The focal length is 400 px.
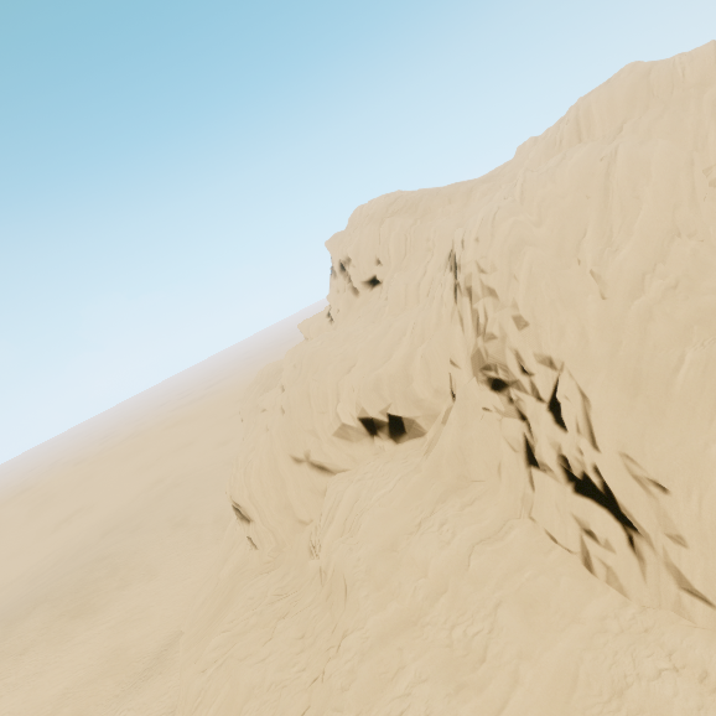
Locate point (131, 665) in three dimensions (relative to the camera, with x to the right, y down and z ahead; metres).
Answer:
(-18.86, 25.73, 32.10)

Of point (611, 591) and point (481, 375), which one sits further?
point (481, 375)

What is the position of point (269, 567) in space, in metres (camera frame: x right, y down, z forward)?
(-5.29, 12.58, 23.23)

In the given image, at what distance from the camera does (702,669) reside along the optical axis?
31.3 ft

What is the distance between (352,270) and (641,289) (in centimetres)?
1929

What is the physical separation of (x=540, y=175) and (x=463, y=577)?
18.4 metres

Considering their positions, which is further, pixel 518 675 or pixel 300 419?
pixel 300 419

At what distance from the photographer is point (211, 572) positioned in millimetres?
39295

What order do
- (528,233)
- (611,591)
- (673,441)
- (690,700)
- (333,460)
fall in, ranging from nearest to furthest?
(690,700)
(673,441)
(611,591)
(528,233)
(333,460)

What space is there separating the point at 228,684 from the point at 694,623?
588 inches

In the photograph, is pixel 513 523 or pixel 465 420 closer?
pixel 513 523

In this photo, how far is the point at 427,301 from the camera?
21260mm

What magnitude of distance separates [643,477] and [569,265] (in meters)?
9.53

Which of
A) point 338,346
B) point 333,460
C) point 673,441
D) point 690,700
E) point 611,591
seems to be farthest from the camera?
point 338,346

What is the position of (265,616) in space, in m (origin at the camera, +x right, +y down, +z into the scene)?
(-4.03, 11.31, 16.92)

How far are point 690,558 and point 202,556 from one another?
155ft

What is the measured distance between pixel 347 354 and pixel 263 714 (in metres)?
14.8

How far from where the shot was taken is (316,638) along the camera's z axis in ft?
44.5

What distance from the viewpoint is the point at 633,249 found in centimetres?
1678

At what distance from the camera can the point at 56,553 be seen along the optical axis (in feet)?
243

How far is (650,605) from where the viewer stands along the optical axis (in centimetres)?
1169

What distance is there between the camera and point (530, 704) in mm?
9842

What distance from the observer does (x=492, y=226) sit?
17.3 m
